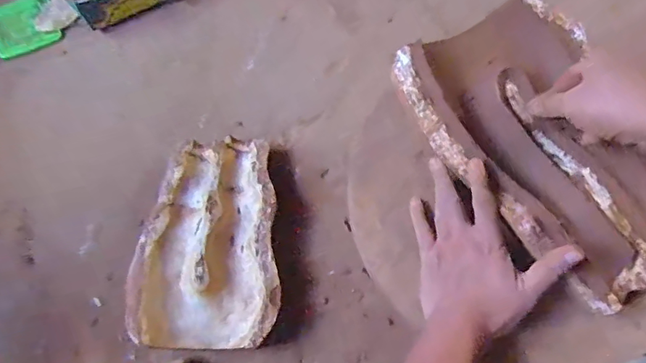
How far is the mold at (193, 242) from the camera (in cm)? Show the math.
Opposite edges: (200, 142), (200, 350)
Physical span: about 34.1 cm
Apparent span = 350 - 142 = 208 px
Focal length: about 450 px
Distance = focal length * physical span / apparent span = 450 * 34.1 / 208 = 73.8 cm
